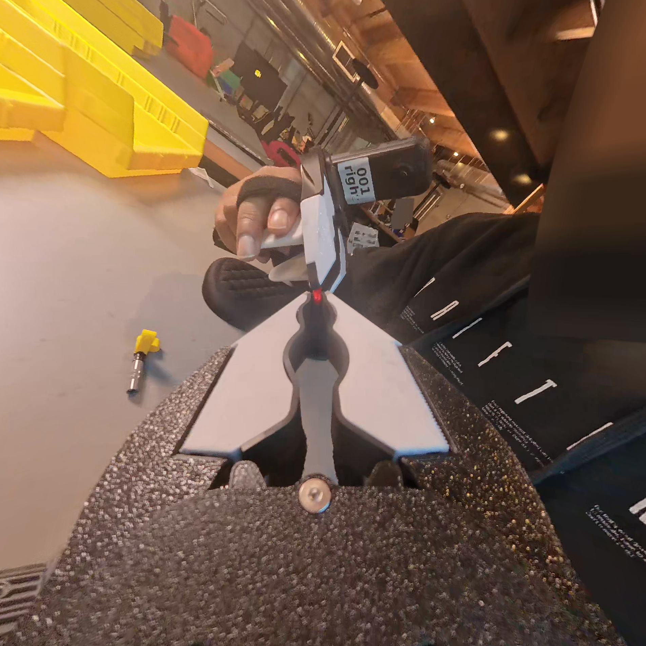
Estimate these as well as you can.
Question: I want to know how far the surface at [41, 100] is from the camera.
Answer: Roughly 0.260 m

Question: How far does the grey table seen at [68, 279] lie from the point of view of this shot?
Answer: Roughly 0.205 m

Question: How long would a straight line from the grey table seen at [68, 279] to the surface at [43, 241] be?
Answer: Roughly 0.044 m

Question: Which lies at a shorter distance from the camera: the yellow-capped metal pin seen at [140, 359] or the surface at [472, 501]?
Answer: The surface at [472, 501]

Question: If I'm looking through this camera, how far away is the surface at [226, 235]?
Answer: Roughly 0.227 m

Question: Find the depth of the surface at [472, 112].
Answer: Roughly 3.727 m

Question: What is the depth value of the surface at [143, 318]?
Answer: Roughly 0.224 m

